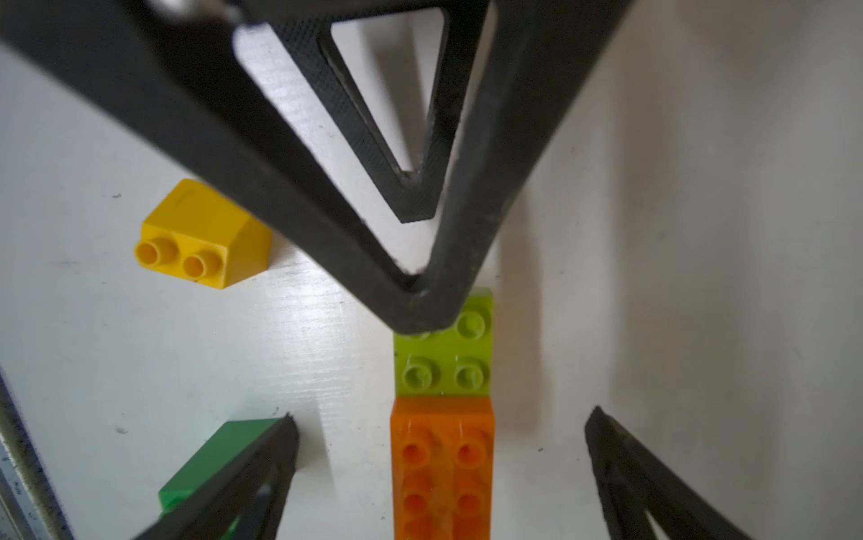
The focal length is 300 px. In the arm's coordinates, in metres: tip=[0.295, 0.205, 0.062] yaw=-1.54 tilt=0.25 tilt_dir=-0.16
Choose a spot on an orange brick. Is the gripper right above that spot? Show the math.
Orange brick: pixel (442, 430)
Going straight down, the gripper lands at: (437, 438)
Gap right in the image ≈ 0.001 m
Gap up in the image ≈ 0.006 m
Image right, in the arm's axes = (cos(yaw), sin(yaw)) = (cos(-1.54), sin(-1.54)) = (0.031, -1.000)
Image up, in the arm's axes = (-sin(yaw), cos(yaw)) = (1.000, 0.031)
Move = gap right * image right + gap up * image up = 0.001 * (0.031, -1.000) + 0.006 * (1.000, 0.031) = (0.006, -0.001) m
New position = tip + move = (0.295, 0.205) + (0.006, -0.001) = (0.301, 0.204) m
Distance to move = sqrt(0.006^2 + (-0.001)^2) = 0.006 m
Lined up (within 0.02 m)? 0.006 < 0.02, so yes
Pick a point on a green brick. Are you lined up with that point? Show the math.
Green brick: pixel (235, 435)
Going straight down, the gripper lands at: (437, 438)
Gap right in the image ≈ -0.095 m
Gap up in the image ≈ -0.036 m
Image right, in the arm's axes = (cos(yaw), sin(yaw)) = (cos(-1.54), sin(-1.54)) = (0.031, -1.000)
Image up, in the arm's axes = (-sin(yaw), cos(yaw)) = (1.000, 0.031)
Move = gap right * image right + gap up * image up = -0.095 * (0.031, -1.000) + (-0.036) * (1.000, 0.031) = (-0.039, 0.094) m
New position = tip + move = (0.295, 0.205) + (-0.039, 0.094) = (0.256, 0.299) m
Distance to move = sqrt((-0.039)^2 + 0.094^2) = 0.102 m
Lined up (within 0.02 m)? 0.102 >= 0.02, so no
